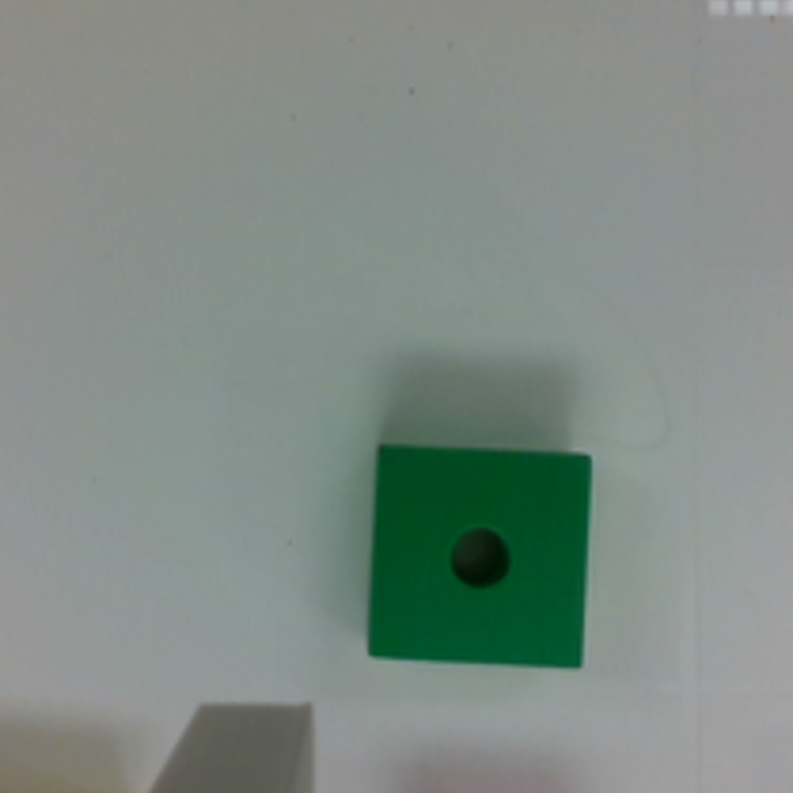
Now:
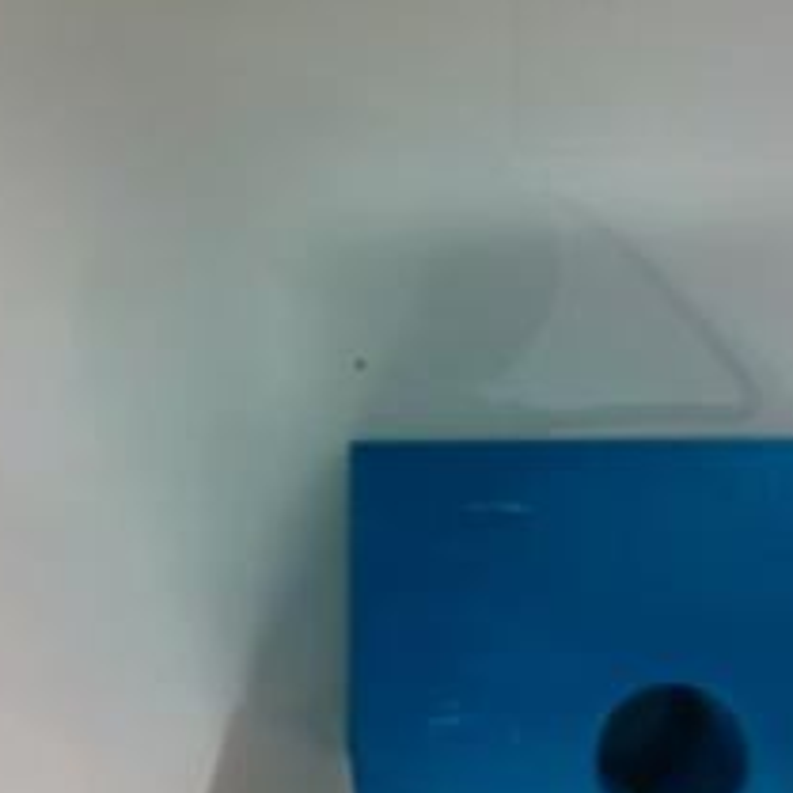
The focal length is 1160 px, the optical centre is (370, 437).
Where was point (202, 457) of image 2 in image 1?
out of view
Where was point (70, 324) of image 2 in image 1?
[723, 757]
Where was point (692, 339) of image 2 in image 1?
out of view
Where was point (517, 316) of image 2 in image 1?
out of view
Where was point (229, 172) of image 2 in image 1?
[792, 690]
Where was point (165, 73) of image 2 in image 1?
[764, 648]
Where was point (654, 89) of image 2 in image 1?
out of view
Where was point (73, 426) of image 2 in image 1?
out of view
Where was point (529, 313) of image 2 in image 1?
out of view
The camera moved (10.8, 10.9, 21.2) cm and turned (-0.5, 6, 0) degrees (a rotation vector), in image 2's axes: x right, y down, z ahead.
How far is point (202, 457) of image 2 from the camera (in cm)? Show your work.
In image 1: out of view, so can't triangulate
Estimated depth: about 15.6 cm
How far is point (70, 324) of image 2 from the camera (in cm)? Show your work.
In image 1: (723, 757)
Lens distortion: small
With the camera's turn undone = (723, 757) rotated by (0.5, -6, 0) degrees = (593, 738)
Parallax in x = 593 - 70 = 523 px
Pixels from centre = 593 - 370 = 223 px
Depth = (focal length * move right - pixels from centre * move ahead) / parallax = (1160 * 10.8 - 223 * 21.2) / 523 = (12528 - 4727.6) / 523 = 7800.4 / 523 = 14.9 cm
